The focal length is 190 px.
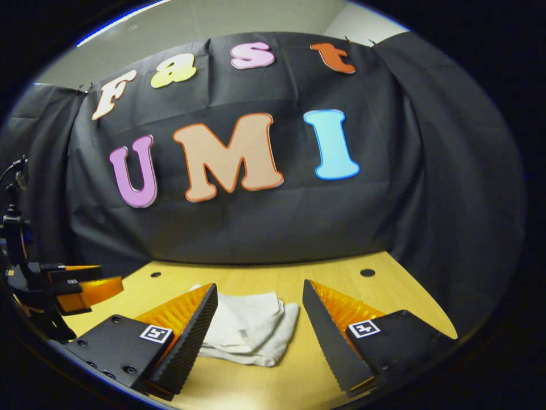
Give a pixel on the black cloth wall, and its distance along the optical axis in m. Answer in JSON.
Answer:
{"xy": [261, 222], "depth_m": 0.638}

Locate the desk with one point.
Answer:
(301,364)

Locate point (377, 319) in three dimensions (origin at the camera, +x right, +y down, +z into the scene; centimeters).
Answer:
(5.9, 6.8, 6.8)

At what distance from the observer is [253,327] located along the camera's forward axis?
12.40 inches

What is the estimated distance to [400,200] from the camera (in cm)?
57.3

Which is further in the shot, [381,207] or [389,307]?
[381,207]

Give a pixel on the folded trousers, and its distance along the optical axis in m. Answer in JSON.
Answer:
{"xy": [250, 330], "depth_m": 0.302}

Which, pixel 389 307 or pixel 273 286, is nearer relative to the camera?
pixel 389 307

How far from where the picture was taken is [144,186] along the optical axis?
1.988 ft

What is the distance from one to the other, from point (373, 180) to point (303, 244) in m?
0.361

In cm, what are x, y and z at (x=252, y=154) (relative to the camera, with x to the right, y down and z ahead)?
(-6.7, -19.2, 58.1)

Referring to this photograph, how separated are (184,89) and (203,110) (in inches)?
6.46

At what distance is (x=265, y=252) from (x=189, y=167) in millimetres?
457

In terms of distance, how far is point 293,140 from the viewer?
22.66 inches

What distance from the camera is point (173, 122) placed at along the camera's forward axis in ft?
1.821

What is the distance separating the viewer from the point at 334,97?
0.540 m

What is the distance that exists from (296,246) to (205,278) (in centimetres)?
37.3

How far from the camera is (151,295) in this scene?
0.472 meters

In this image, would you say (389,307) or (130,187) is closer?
(389,307)

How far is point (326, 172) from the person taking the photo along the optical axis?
1.917 feet
